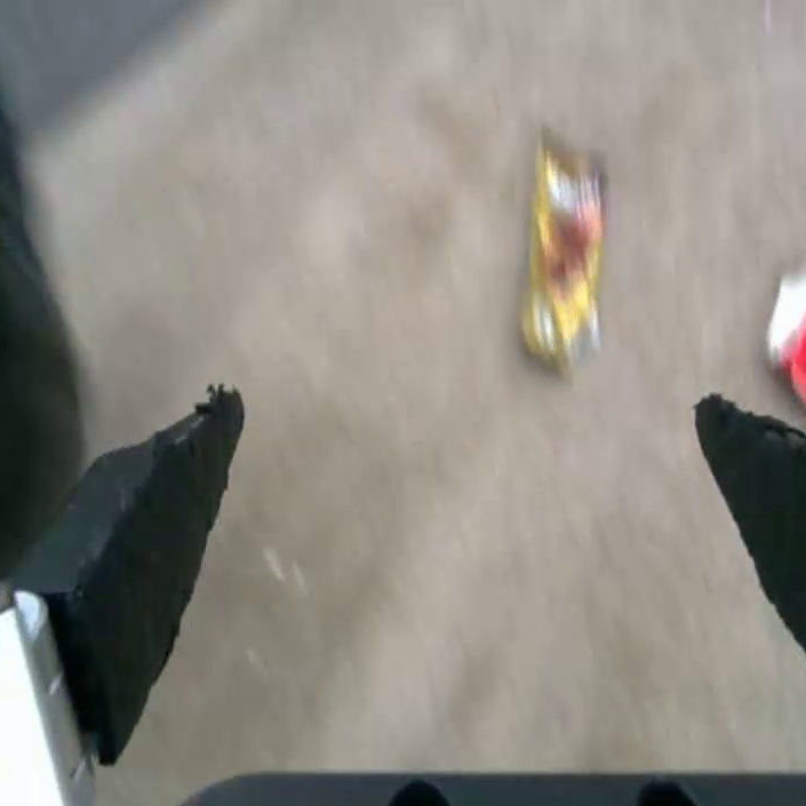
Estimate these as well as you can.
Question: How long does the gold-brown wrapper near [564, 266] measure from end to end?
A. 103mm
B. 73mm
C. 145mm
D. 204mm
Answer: D

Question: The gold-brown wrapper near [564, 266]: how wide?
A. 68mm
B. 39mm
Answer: A

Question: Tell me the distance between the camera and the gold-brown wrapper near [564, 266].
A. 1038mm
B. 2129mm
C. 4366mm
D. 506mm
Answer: D

